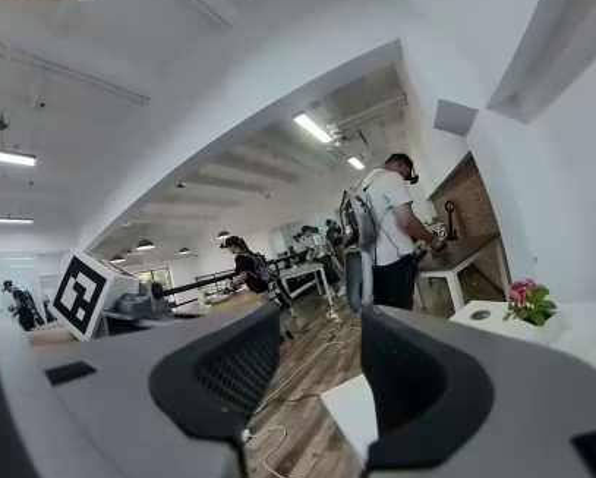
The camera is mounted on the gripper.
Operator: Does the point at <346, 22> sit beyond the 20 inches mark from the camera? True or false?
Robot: true
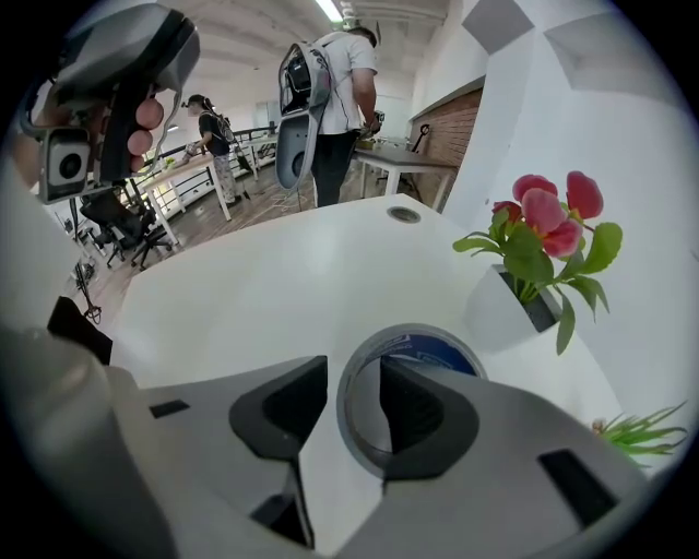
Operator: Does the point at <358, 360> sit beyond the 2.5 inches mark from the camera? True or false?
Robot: true
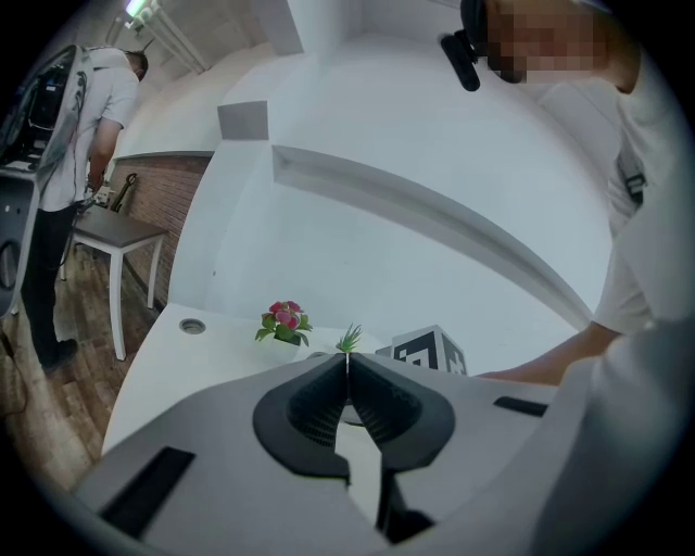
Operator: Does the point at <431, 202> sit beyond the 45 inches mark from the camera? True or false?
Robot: false
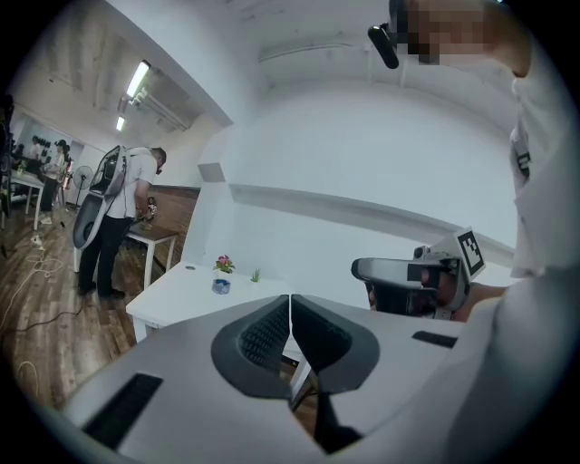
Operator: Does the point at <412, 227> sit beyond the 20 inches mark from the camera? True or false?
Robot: true
